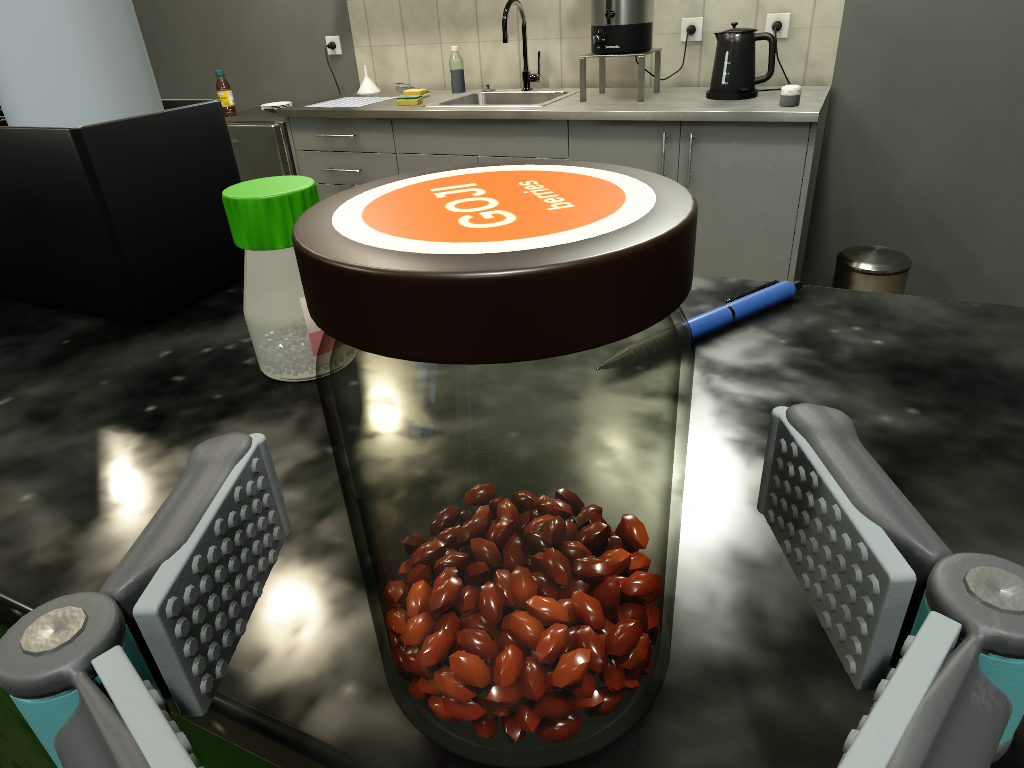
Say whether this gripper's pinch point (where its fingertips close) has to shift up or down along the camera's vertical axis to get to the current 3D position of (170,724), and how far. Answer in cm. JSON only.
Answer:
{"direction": "down", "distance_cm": 2.4}

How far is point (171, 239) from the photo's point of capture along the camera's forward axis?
0.376 meters

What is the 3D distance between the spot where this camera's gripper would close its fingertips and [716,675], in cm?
7.8

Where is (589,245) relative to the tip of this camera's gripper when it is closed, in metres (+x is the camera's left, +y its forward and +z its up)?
(-0.010, -0.038, 0.037)

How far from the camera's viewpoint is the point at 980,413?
25.3 centimetres

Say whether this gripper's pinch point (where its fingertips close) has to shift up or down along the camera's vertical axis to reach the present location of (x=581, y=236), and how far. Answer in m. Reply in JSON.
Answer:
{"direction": "up", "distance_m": 0.039}

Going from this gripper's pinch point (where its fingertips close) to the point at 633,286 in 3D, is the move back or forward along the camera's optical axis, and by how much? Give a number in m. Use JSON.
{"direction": "back", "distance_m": 0.037}

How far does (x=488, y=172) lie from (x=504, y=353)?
60 millimetres

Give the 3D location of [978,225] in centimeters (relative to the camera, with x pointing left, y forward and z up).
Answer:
(-178.4, 257.8, 60.6)

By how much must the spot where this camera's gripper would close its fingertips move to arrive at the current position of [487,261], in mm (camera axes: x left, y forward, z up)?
(5, -41, 34)

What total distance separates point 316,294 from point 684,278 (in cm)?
5.9

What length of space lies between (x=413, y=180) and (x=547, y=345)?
6.1 centimetres

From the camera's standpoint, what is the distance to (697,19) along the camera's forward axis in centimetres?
264.4

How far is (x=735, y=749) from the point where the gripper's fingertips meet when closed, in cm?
8.0

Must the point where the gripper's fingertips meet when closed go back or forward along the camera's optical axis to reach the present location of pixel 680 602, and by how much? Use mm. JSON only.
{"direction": "forward", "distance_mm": 49}

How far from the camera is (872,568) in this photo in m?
0.094

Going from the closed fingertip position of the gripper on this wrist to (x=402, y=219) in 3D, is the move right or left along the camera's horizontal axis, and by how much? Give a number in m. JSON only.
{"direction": "left", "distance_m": 0.020}

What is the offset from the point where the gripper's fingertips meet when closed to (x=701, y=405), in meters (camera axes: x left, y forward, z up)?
(-0.074, 0.135, 0.008)

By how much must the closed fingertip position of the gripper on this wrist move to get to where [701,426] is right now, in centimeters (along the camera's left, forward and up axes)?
(-7.1, 12.2, 0.1)

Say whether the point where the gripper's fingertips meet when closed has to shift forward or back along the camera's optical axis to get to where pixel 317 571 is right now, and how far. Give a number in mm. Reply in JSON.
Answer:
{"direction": "forward", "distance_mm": 68}
